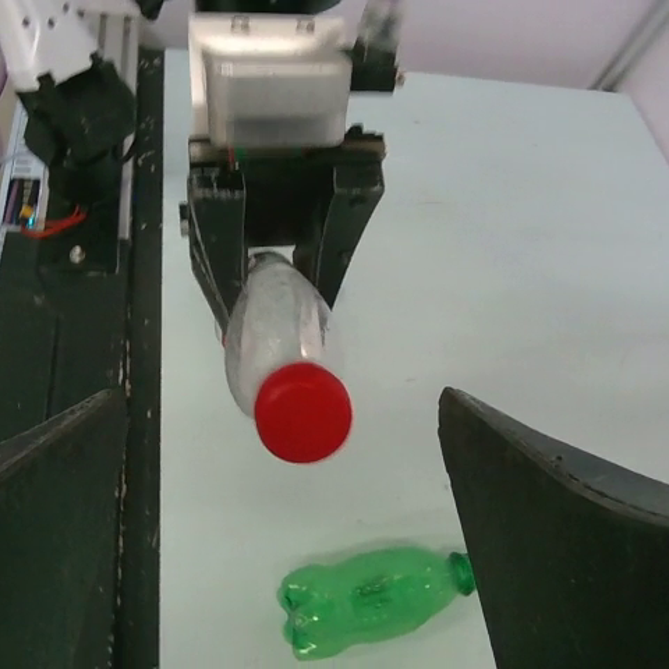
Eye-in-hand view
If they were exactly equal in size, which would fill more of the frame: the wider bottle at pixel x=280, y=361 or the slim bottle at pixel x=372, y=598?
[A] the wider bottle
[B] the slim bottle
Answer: A
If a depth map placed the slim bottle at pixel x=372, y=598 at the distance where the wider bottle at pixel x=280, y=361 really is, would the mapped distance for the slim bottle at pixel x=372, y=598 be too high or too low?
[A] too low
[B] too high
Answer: A
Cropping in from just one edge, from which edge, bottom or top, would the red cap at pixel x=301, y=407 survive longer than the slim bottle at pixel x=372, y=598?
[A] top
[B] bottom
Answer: B
